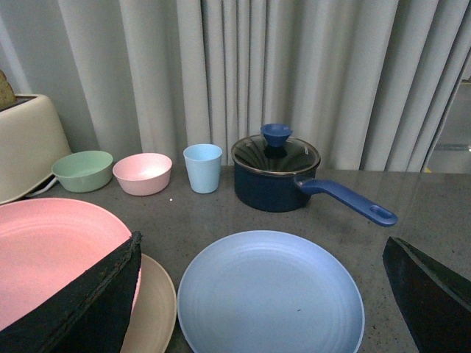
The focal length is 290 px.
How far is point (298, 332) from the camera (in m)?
0.336
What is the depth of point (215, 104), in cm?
62.1
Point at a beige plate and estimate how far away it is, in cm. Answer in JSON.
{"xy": [154, 304], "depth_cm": 35.0}
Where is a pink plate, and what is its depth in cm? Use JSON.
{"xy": [51, 249], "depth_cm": 36.3}
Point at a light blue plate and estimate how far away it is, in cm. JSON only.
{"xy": [271, 293], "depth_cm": 38.2}
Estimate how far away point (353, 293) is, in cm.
35.8
